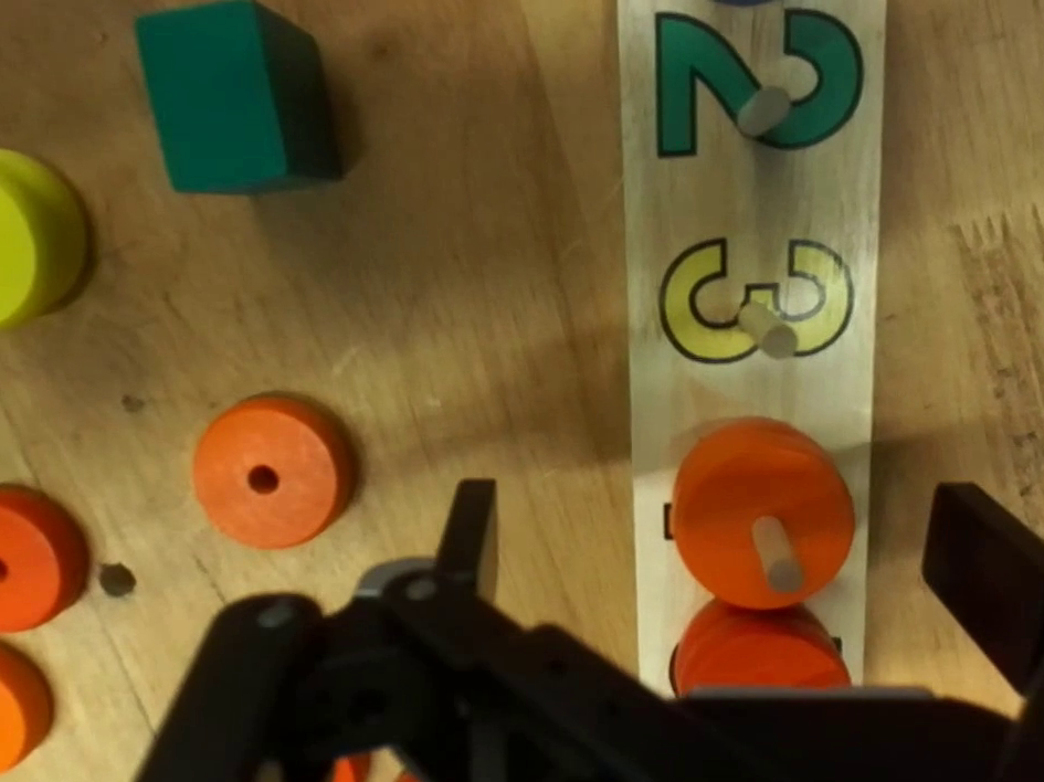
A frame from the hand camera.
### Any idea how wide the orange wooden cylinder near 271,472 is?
approximately 0.039 m

